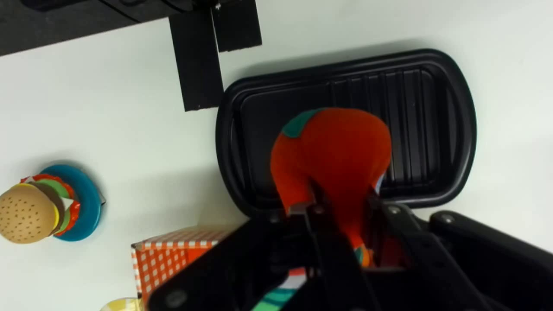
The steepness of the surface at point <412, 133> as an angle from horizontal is 1°.
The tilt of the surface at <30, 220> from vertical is 62°.
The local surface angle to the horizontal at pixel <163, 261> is 77°.
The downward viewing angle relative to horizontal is 78°.
